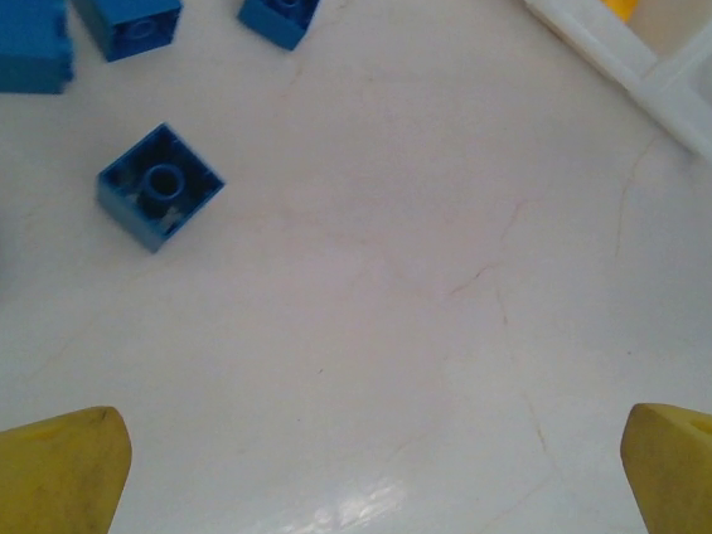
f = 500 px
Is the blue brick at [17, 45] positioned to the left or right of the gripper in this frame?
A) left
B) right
A)

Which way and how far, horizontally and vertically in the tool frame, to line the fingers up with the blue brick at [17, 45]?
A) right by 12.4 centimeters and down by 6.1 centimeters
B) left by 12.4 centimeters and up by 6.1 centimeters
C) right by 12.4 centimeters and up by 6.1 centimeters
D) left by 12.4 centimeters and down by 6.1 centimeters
B)

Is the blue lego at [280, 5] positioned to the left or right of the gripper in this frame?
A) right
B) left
B)

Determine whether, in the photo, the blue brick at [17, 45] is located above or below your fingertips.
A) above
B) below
A)

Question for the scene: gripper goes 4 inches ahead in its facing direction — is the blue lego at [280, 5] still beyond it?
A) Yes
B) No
A)

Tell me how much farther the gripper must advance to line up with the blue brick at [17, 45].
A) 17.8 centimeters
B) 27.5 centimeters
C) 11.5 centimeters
C)

